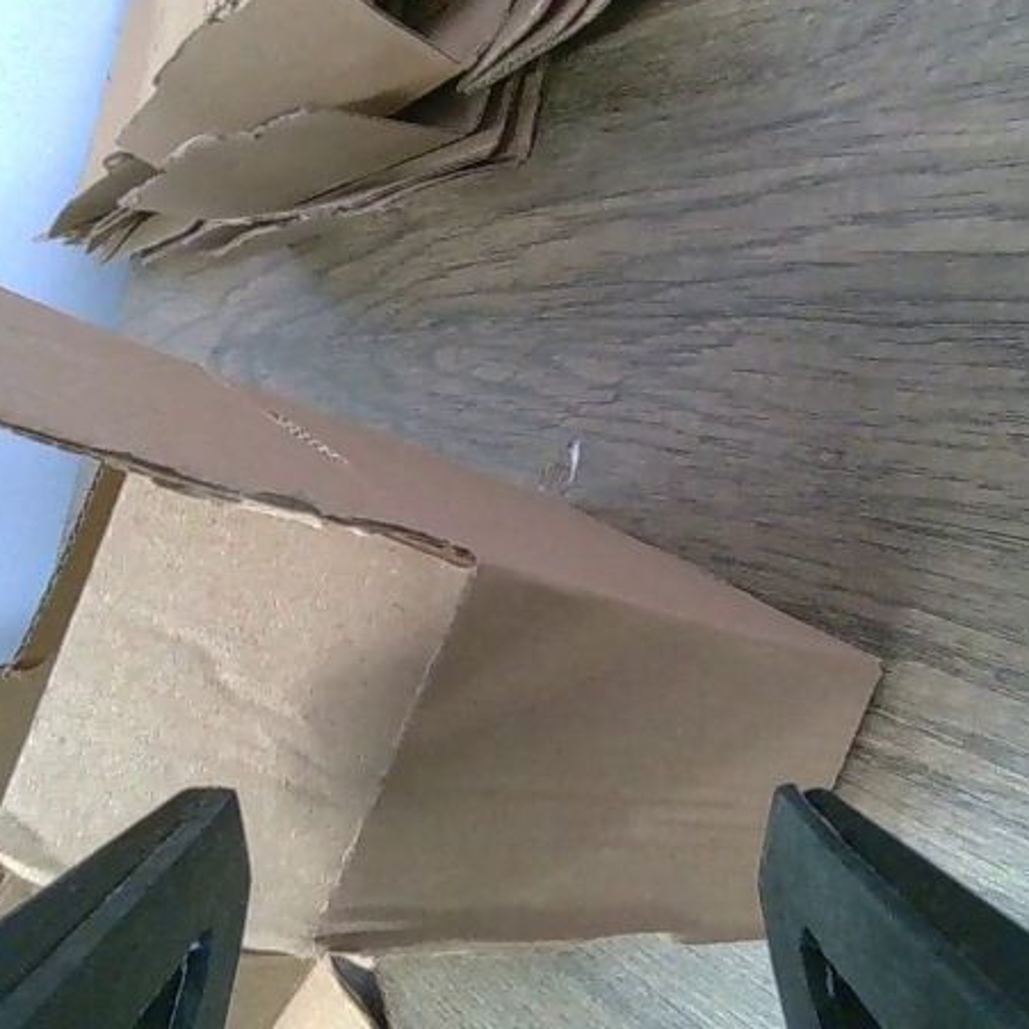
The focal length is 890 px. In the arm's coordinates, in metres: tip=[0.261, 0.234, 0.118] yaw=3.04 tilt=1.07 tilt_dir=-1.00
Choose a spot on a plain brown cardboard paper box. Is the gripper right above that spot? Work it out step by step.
Plain brown cardboard paper box: at (491, 722)
Spot straight below the gripper: (944, 831)
Error right in the picture ≈ -0.004 m
Error up in the picture ≈ 0.013 m
Picture right, in the arm's axes = (cos(yaw), sin(yaw)) = (cos(3.04), sin(3.04)) = (-0.995, 0.101)
Picture up, in the arm's axes = (-sin(yaw), cos(yaw)) = (-0.101, -0.995)
Move = error right · picture right + error up · picture up = -0.004 · (-0.995, 0.101) + 0.013 · (-0.101, -0.995) = (0.003, -0.013) m
New position = tip + move = (0.261, 0.234) + (0.003, -0.013) = (0.264, 0.221) m
Distance to move = √(0.003² + (-0.013)²) = 0.013 m
Lined up (within 0.02 m)? 0.013 < 0.02, so yes
